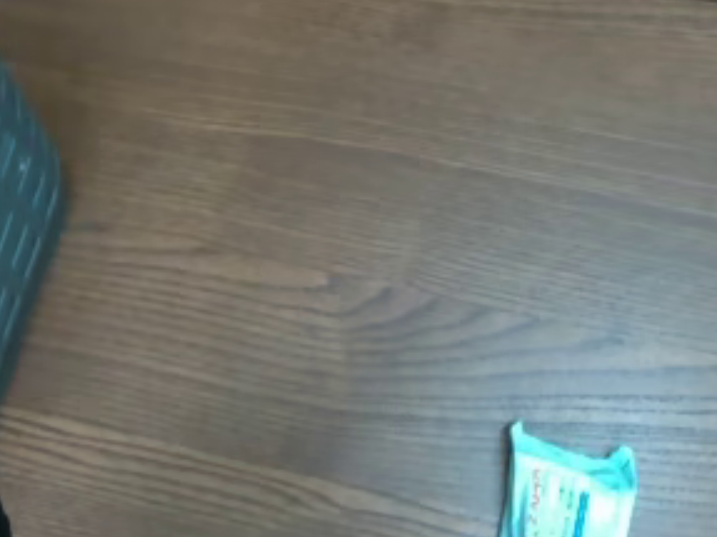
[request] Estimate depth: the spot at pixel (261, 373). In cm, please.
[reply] 50.5 cm
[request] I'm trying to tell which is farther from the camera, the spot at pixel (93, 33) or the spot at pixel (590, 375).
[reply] the spot at pixel (93, 33)
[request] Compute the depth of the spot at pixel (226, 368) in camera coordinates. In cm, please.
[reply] 50.7 cm
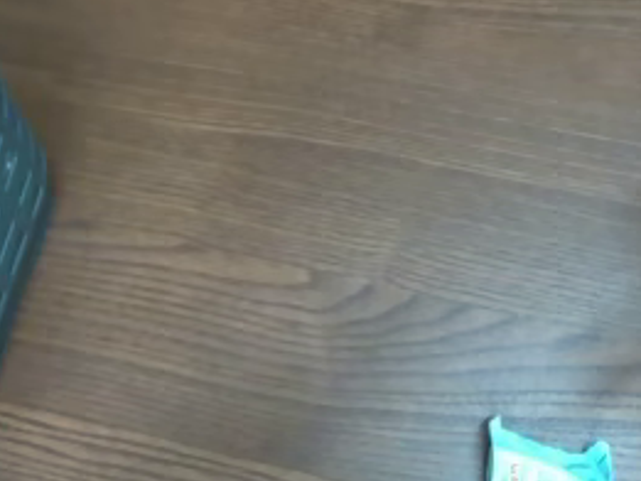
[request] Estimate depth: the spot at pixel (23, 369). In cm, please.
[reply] 51.7 cm
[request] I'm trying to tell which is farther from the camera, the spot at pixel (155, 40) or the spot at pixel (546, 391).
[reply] the spot at pixel (155, 40)
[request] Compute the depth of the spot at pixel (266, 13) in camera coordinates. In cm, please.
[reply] 58.2 cm
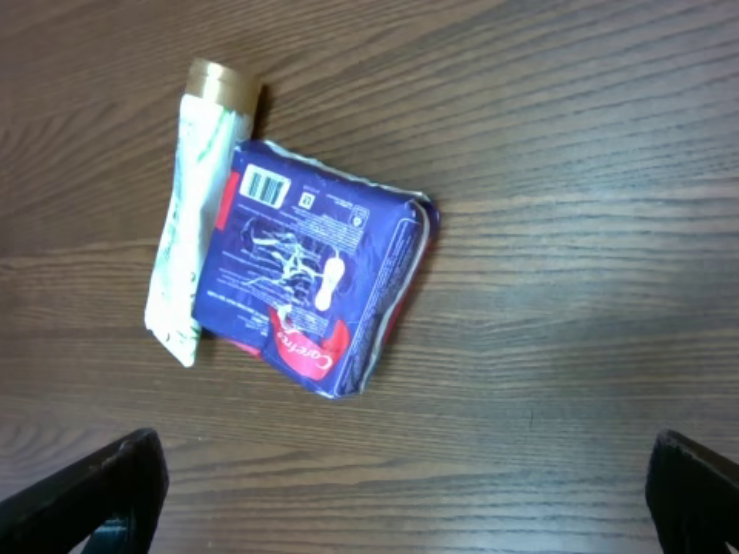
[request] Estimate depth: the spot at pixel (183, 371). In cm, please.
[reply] 41.0 cm
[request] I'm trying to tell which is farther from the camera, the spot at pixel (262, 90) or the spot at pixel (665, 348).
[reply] the spot at pixel (262, 90)
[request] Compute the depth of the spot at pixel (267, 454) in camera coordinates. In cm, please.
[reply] 37.6 cm
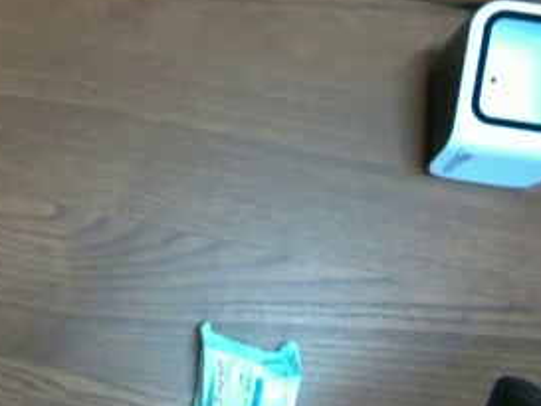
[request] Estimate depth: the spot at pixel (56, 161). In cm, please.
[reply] 50.1 cm
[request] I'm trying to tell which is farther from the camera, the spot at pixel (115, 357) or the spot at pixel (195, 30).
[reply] the spot at pixel (195, 30)
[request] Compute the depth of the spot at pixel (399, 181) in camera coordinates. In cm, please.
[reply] 55.7 cm
